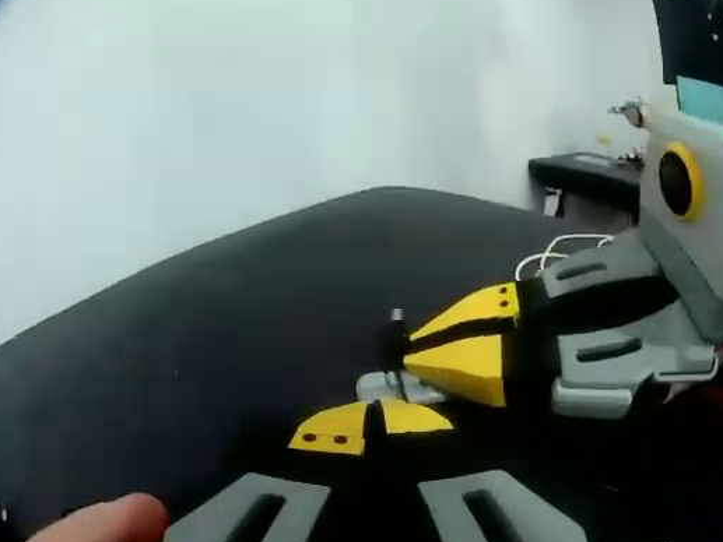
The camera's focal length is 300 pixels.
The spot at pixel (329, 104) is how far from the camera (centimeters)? The camera is 40.8 cm from the spot at pixel (329, 104).
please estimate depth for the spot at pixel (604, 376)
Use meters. 0.068 m.
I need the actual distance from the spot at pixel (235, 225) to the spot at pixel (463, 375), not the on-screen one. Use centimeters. 37.8 cm
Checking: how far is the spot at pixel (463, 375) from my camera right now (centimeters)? Its depth is about 10.2 cm.
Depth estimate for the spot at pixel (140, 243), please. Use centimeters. It's 31.1 cm away.
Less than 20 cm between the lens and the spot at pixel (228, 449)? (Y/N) Y
